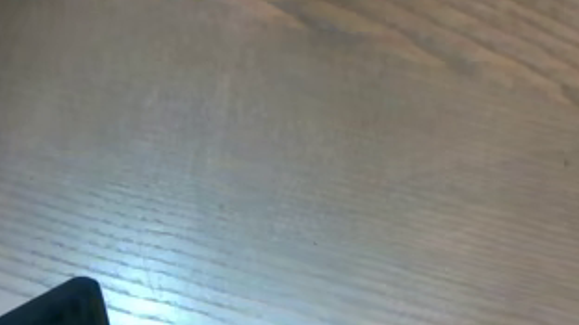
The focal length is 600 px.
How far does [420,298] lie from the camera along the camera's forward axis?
37.0 centimetres

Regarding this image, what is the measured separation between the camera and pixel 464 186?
0.366 m

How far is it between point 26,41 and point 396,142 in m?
0.212

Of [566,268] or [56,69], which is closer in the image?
[56,69]

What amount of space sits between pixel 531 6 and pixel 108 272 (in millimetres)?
297

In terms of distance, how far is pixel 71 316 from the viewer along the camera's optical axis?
9.9 centimetres

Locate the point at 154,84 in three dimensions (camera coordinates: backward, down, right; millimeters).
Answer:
(-353, -45, -74)

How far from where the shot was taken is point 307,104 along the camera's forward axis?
35.8 cm

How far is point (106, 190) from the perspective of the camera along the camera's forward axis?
1.166ft

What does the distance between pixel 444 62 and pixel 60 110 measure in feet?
0.724

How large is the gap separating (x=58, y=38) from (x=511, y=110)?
267 mm

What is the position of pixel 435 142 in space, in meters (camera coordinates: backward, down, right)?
(-0.363, -0.012, 0.090)

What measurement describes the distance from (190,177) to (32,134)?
8.6 cm

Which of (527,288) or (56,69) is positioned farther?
(527,288)

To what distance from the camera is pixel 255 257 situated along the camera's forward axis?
362 millimetres

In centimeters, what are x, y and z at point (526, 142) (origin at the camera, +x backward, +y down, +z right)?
(-36.6, -1.2, 15.0)

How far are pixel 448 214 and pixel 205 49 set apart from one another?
0.575ft

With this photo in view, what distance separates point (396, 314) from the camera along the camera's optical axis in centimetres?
37.0

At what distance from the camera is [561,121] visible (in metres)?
0.367

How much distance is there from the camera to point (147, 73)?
0.352 m

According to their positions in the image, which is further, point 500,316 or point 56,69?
point 500,316
